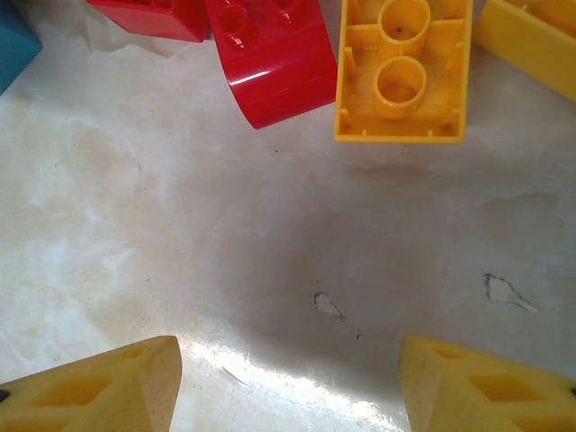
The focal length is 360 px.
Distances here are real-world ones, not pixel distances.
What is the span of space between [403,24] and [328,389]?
4.39 inches

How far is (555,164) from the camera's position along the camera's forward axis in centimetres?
9.9

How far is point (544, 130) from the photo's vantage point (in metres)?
0.100

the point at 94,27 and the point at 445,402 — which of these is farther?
the point at 94,27

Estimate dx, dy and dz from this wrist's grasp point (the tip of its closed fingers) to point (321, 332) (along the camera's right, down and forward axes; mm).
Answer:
(10, 2, 22)

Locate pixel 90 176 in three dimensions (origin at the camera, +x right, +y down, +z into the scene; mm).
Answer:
(-77, -17, 137)

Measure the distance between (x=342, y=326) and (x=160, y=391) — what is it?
58 millimetres

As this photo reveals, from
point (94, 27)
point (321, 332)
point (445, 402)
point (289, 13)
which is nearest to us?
point (445, 402)

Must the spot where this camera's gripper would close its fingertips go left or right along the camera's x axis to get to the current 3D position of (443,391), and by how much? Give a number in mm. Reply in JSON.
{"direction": "right", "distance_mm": 30}

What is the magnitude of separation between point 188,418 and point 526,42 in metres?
0.155

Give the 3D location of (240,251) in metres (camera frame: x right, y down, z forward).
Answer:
(-0.016, 0.011, 0.122)

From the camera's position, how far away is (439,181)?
0.351ft

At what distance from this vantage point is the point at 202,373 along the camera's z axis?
4.96 inches

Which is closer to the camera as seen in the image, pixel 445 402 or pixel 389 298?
pixel 445 402

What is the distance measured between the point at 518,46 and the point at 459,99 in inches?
0.94

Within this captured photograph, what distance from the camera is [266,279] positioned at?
0.120 meters

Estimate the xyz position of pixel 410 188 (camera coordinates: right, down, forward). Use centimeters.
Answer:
(3.8, -1.0, 10.9)

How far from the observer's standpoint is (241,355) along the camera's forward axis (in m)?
0.122

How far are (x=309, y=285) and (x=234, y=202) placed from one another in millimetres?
38

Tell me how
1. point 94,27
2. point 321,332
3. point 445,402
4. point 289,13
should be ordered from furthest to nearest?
point 94,27 > point 321,332 > point 289,13 > point 445,402

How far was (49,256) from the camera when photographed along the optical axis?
0.467 ft

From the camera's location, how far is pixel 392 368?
0.362 ft

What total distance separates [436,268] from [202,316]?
0.264 feet

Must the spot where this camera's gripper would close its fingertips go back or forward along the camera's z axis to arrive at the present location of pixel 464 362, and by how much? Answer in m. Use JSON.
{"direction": "back", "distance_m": 0.019}

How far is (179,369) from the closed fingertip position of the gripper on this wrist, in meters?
0.030

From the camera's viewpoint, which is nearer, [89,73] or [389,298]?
[389,298]

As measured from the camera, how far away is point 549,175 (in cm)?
10.0
